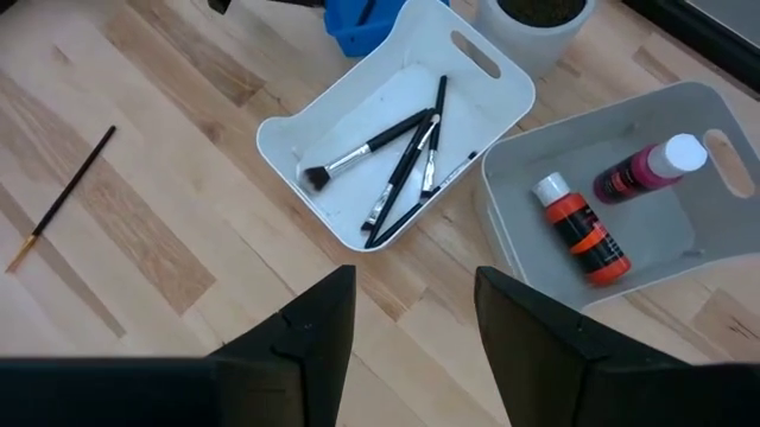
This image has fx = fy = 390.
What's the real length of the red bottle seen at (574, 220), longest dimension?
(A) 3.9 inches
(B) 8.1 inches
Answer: (A) 3.9 inches
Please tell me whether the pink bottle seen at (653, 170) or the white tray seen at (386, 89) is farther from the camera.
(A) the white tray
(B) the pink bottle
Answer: (A) the white tray
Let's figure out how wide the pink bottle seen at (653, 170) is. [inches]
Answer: 1.2 inches
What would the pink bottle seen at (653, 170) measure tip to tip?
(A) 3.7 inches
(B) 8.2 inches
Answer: (A) 3.7 inches
